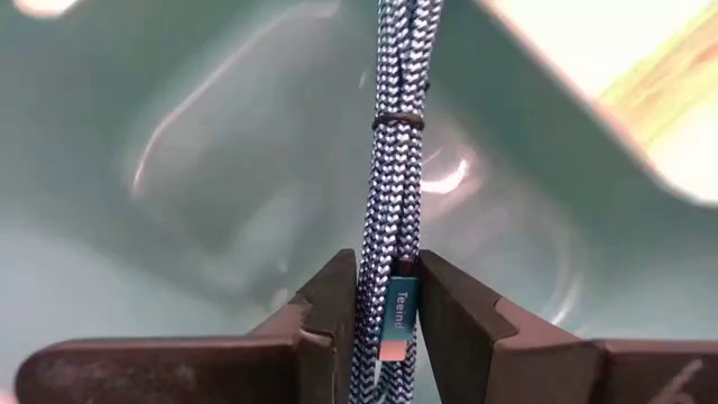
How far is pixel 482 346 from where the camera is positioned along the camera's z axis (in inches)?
2.44

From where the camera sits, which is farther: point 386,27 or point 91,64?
point 91,64

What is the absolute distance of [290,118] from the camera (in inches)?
5.91

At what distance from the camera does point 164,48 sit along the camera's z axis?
14.6cm

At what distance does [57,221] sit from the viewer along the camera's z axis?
0.456 feet

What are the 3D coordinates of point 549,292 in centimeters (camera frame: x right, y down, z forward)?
(8.1, 3.8, 15.6)

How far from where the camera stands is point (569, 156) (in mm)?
162

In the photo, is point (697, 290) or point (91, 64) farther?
point (697, 290)

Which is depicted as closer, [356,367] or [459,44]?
[356,367]

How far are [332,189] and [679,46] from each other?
180mm

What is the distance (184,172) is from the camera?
0.474 ft

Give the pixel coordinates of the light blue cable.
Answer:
(395,168)

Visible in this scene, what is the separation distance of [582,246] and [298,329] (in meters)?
0.146

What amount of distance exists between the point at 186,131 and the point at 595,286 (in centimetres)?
18.6

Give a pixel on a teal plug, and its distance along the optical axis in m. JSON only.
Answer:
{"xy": [398, 321], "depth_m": 0.094}

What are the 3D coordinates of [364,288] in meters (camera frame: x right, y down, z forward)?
(0.001, 0.021, 0.093)

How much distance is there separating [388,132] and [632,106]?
0.474 ft

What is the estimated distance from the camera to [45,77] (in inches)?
5.55

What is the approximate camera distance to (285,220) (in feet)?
0.484
